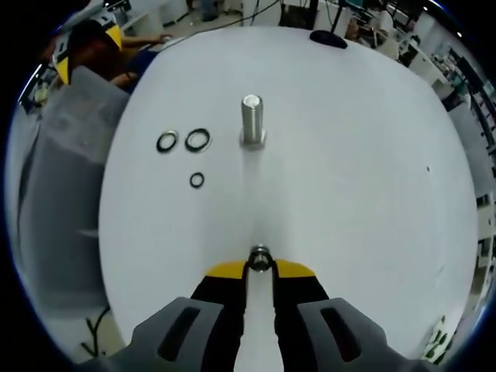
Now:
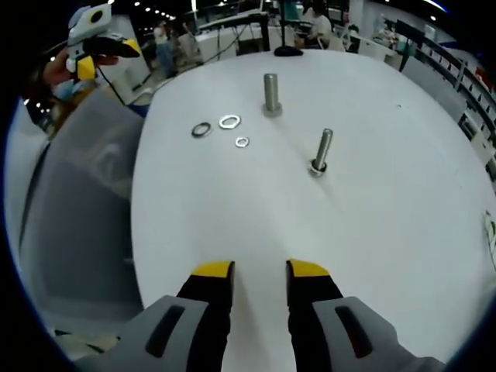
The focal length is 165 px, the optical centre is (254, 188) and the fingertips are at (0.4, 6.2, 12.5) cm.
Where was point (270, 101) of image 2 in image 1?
[250, 132]
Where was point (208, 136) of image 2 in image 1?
[170, 153]
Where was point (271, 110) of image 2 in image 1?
[250, 142]
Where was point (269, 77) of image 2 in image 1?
[250, 107]
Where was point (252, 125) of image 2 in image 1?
[220, 154]
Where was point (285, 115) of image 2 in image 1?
[268, 148]
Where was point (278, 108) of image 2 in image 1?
[258, 142]
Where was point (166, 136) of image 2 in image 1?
[136, 136]
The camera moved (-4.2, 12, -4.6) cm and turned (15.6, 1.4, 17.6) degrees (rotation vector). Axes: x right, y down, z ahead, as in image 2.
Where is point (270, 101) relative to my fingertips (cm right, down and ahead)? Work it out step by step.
In image 1: (250, 132)
Lens distortion: too large to triangulate
Estimated depth ≈ 21.4 cm
Right of the camera ≈ 2.4 cm
Down from the camera ≈ -12.6 cm
Offset = (right, down, depth) − fingertips = (2.4, -12.6, 21.4) − (0.4, 6.2, 12.5) = (2.0, -18.8, 8.9) cm
If I closed now, would that point be between the fingertips? no
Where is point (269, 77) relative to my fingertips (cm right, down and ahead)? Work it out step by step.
In image 1: (250, 107)
Lens distortion: too large to triangulate
Estimated depth ≈ 18.2 cm
Right of the camera ≈ 2.0 cm
Down from the camera ≈ -14.6 cm
Offset = (right, down, depth) − fingertips = (2.0, -14.6, 18.2) − (0.4, 6.2, 12.5) = (1.6, -20.8, 5.7) cm
If I closed now, would that point be between the fingertips? no
